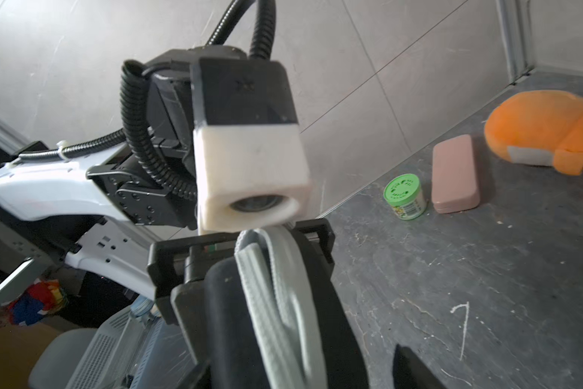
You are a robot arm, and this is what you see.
the green-lidded jar near (404, 194), width
(Unit: inches) Number only.

2.4

Estimate how far from the lens the orange plush whale near (571, 131) is. (Unit: inches) Number only.

12.5

